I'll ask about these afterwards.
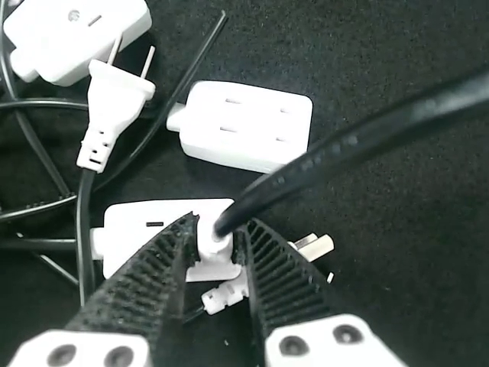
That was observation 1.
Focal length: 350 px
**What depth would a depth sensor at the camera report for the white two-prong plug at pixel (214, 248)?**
11.7 cm

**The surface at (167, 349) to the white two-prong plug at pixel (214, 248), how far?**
3.9 cm

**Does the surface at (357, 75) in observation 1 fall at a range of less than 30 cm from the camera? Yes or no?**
yes

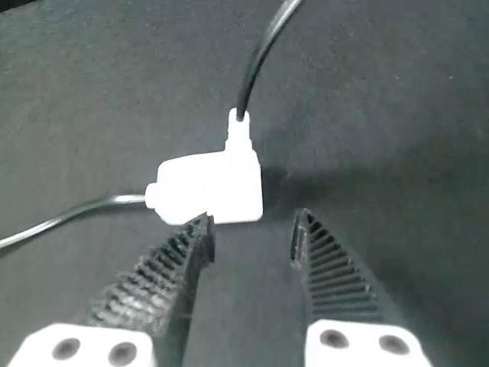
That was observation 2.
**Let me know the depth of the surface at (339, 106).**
17.5 cm

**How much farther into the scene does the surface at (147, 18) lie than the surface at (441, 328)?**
6.3 cm

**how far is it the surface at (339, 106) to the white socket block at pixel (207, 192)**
8.0 cm

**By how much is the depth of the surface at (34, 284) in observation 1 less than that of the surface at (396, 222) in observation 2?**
2.8 cm

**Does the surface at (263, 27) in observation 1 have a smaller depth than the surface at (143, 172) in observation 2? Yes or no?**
yes

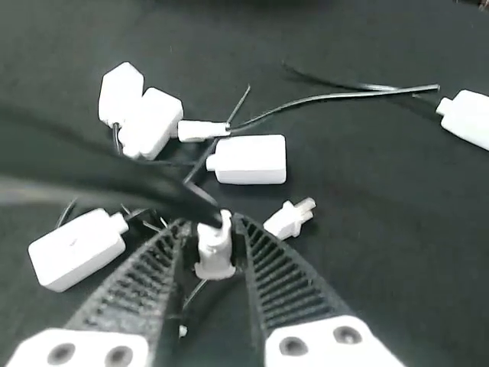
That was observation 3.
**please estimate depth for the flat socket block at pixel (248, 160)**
23.1 cm

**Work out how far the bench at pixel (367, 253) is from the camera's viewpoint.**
21.3 cm

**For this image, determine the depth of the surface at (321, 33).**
32.6 cm

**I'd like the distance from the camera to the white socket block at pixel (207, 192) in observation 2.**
15.6 cm

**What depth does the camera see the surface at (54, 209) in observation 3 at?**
24.5 cm

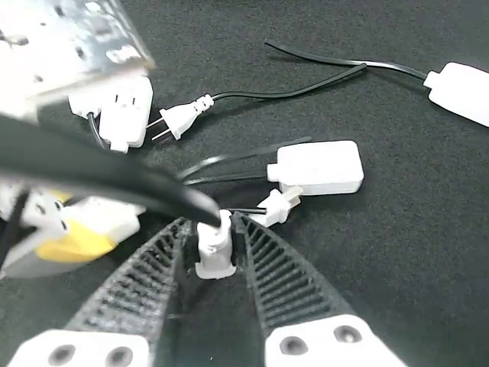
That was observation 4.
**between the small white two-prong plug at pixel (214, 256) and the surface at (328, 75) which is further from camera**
the surface at (328, 75)

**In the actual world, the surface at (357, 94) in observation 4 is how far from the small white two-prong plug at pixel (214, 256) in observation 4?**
19.2 cm

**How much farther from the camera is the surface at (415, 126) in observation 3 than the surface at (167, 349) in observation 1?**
17.9 cm

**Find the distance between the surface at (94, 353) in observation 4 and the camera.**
7.1 cm

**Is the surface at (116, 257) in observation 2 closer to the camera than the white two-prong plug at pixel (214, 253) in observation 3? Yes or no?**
no

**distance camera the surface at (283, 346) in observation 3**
7.6 cm

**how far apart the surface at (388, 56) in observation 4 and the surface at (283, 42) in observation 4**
8.5 cm

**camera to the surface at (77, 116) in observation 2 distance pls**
20.6 cm

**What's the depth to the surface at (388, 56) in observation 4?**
27.9 cm

